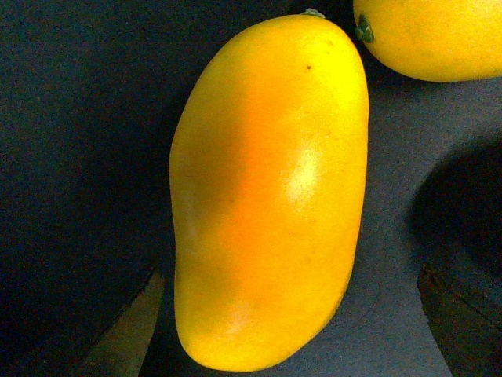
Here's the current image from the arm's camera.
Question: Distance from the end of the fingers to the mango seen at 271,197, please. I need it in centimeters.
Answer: 3.3

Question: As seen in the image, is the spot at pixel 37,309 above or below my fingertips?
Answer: below

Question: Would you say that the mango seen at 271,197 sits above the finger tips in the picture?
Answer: yes

